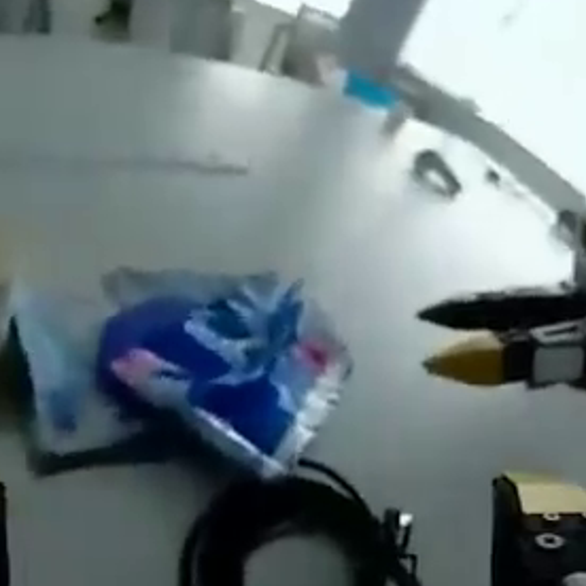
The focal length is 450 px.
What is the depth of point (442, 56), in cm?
226.4
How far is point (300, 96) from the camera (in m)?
1.016
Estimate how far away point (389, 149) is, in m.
0.938
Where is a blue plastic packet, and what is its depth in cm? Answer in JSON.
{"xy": [249, 362], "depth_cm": 25.3}
